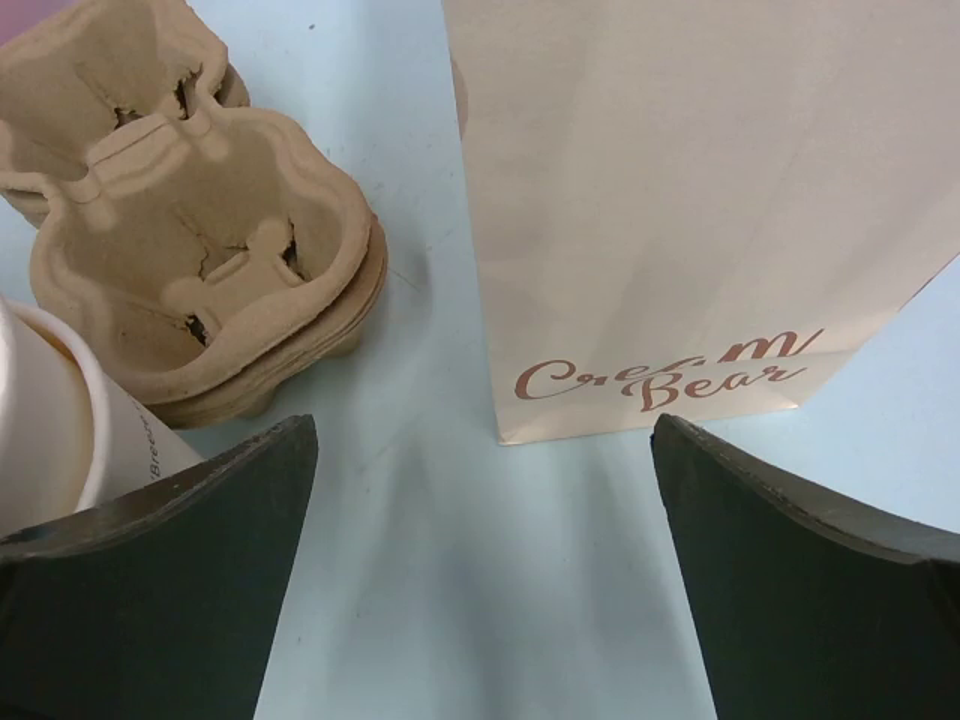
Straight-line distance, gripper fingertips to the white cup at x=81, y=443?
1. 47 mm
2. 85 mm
2
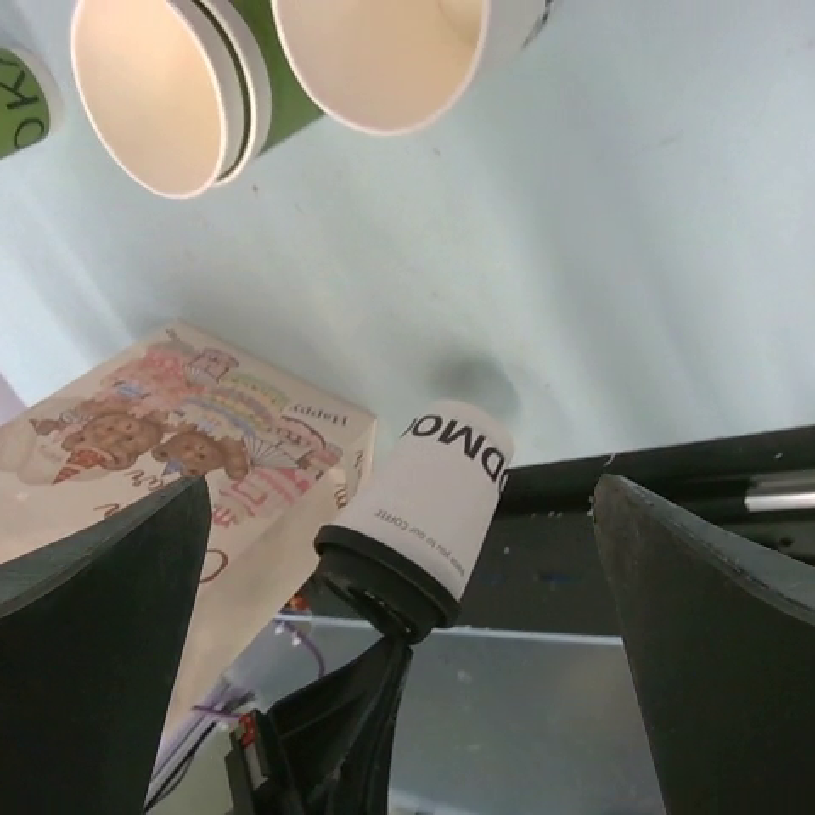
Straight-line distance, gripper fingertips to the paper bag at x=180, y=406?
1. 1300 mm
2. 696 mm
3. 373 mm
3
